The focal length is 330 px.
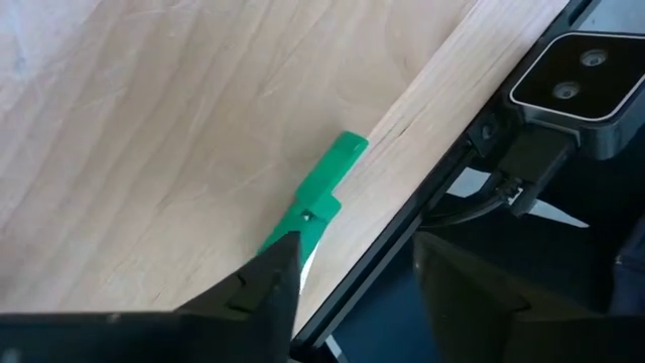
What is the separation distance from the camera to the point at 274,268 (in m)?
0.08

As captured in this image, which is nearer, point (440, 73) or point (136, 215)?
point (136, 215)

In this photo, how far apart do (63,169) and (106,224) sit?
2.1 cm

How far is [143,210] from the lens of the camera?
10.8 cm

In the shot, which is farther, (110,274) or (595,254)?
(595,254)

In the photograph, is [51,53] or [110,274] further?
[110,274]

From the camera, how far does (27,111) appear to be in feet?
0.28

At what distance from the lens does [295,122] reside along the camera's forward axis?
4.79 inches

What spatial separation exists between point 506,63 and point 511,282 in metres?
0.14

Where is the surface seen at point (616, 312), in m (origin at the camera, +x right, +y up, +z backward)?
(0.296, -0.129, -0.329)

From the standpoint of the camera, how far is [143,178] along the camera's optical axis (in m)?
0.10

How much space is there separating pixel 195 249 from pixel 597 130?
0.17 metres

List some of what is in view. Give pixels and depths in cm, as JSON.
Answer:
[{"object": "green strip", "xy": [323, 192], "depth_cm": 12.2}]

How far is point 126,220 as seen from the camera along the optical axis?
106 mm

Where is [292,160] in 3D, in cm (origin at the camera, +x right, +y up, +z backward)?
(-1.3, 0.9, -12.7)

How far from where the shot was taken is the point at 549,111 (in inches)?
5.64

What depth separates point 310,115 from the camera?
0.12 metres

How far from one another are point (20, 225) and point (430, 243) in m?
0.12
